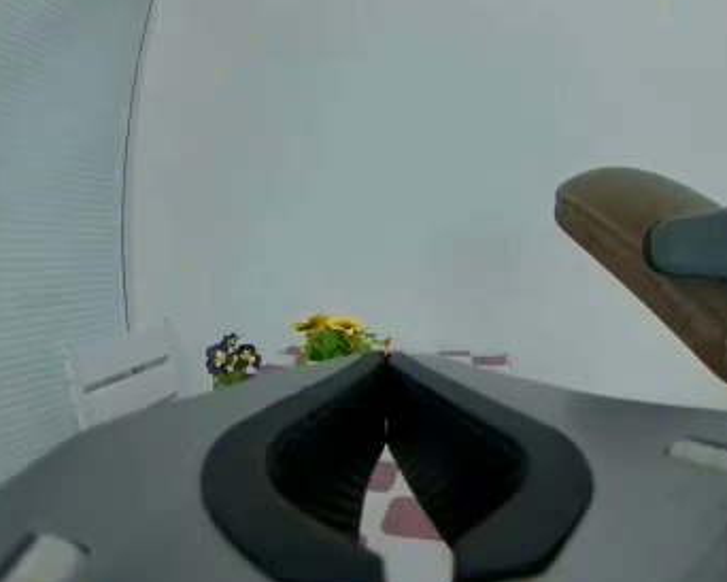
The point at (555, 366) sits 31.2 in from the camera.
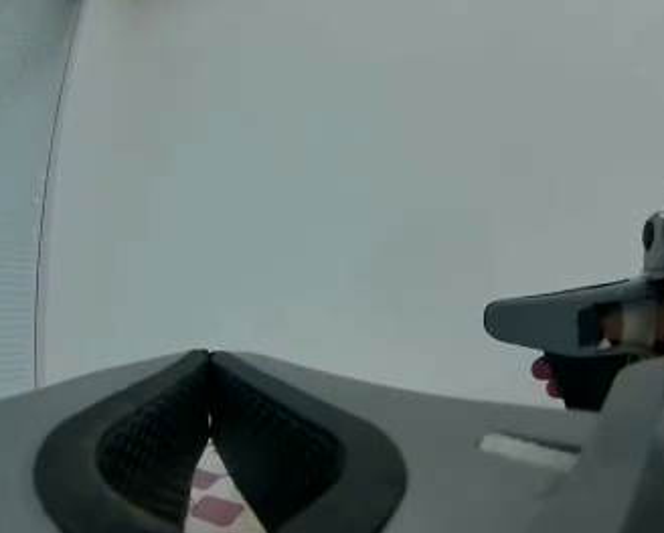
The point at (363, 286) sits 27.2 in from the camera.
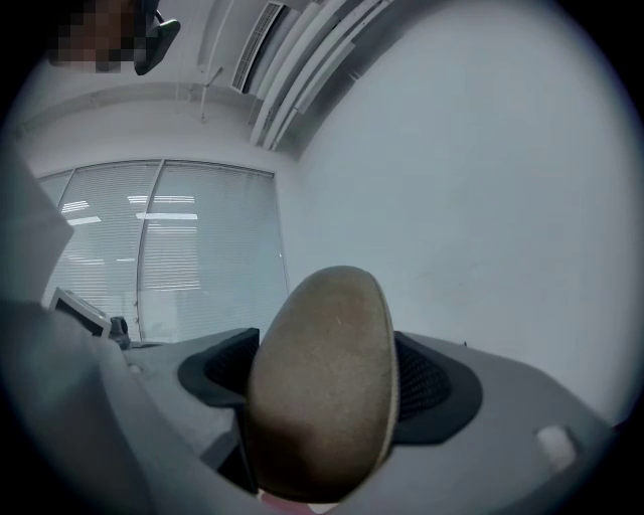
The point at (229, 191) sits 42.6 in from the camera.
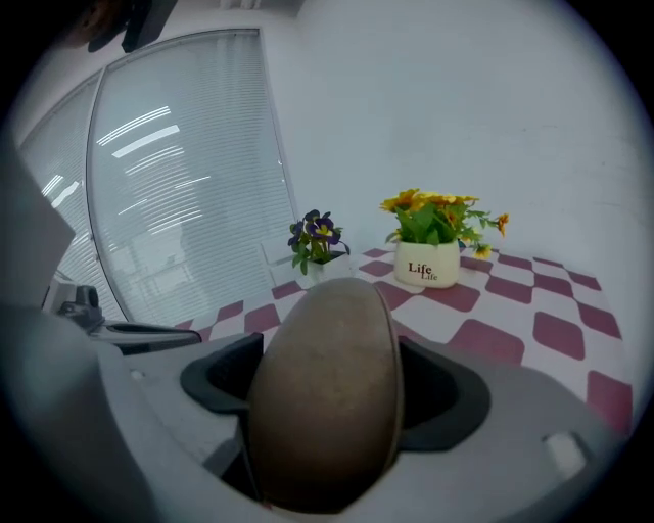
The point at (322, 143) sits 28.3 in from the camera.
